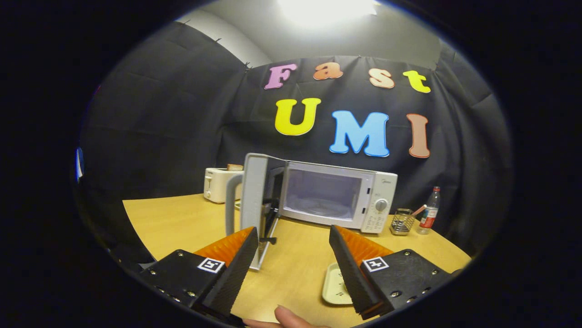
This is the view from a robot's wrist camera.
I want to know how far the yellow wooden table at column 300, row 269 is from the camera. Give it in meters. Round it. About 0.24 m.
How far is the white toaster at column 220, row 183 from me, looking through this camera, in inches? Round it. About 23 in.
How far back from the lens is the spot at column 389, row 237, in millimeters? About 396 mm.
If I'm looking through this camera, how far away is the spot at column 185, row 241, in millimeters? About 245 mm.
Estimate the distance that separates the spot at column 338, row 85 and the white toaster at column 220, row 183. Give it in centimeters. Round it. About 97 cm.
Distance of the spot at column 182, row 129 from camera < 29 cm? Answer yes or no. No.
